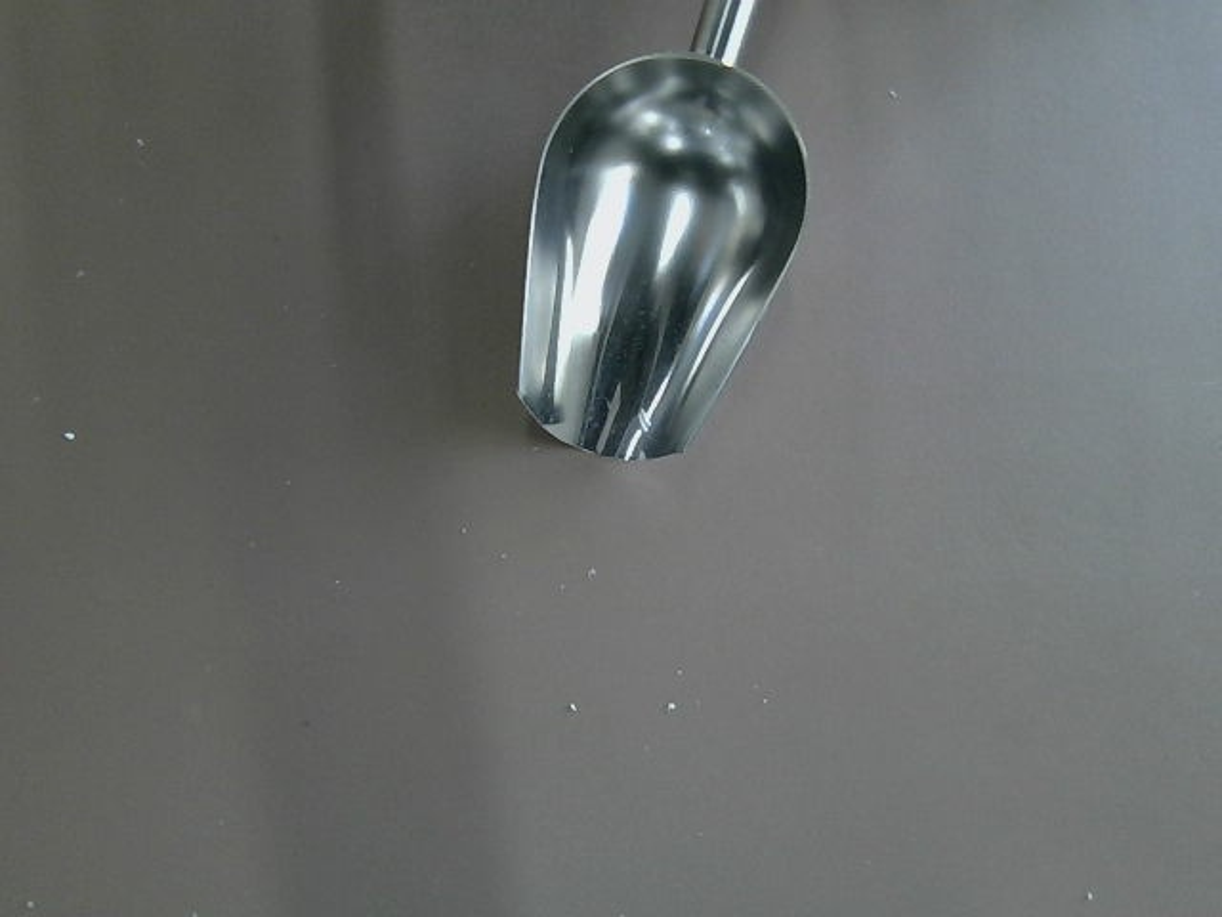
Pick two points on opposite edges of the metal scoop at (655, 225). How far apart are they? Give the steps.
True span: about 9.6 cm
Opposite edges: (531, 208), (794, 245)
Span in the image = sqrt((794 - 531)^2 + (245 - 208)^2) = 266 px
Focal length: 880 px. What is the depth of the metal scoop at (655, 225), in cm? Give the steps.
Distance = focal length * true span / span in the image = 880 * 9.6 / 266 = 31.8 cm
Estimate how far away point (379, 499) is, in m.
0.350
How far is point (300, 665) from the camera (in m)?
0.350
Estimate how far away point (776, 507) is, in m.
0.355
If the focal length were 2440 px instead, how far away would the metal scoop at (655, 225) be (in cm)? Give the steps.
Distance = focal length * true span / span in the image = 2440 * 9.6 / 266 = 88.1 cm
